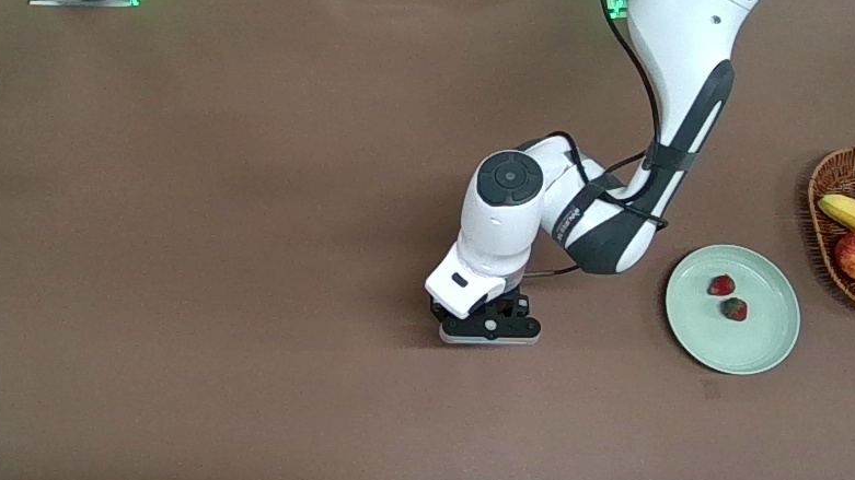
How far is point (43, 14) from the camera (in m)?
1.248
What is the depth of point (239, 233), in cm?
112.2
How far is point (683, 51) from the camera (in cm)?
68.3
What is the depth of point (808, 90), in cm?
120.2
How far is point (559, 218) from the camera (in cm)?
78.7
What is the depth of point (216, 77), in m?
1.209
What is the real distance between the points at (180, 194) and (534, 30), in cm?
66.3
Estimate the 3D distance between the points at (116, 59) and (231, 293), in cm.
46.8
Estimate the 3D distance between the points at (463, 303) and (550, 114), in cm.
49.1
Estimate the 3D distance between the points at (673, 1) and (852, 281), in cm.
65.4
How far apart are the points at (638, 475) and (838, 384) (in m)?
0.331
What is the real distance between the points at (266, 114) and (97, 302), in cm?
40.2
